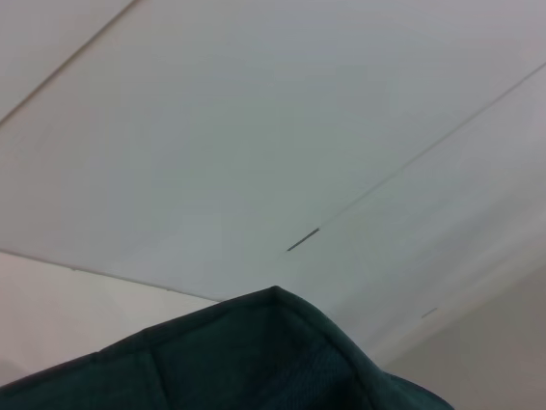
1. how far the spot at (497,136) from the spot at (164,315)
I need it in centimeters.
41.4 cm.
2. Which is at a greater distance from the camera, the spot at (407,93) or the spot at (482,361)?
The spot at (482,361).
3. What's farther from the viewpoint: the spot at (166,296) or the spot at (497,136)?
The spot at (497,136).
4. camera distance: the spot at (142,43) less than the spot at (164,315)?
Yes.
5. I'd like the distance from the camera to the spot at (418,255). I need it in centimeters.
90.2 cm.
